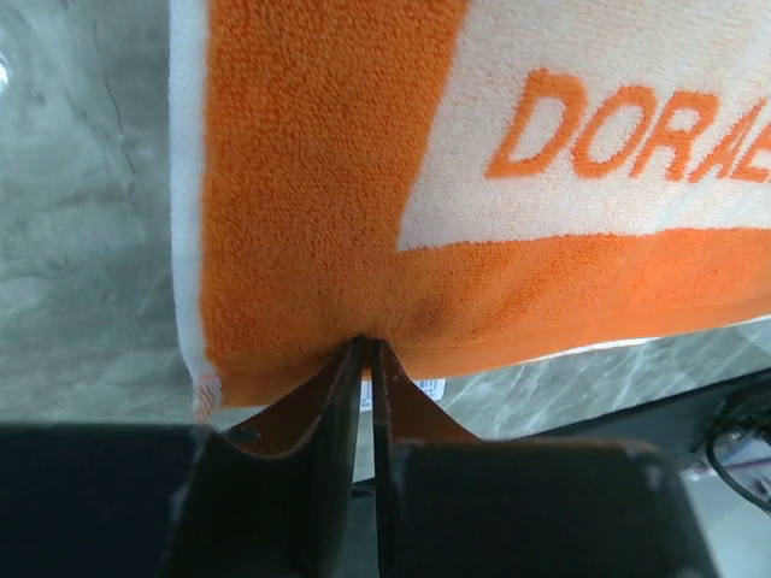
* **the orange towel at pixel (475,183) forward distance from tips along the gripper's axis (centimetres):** 2.1
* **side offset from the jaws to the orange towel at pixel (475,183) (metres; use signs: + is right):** 0.030
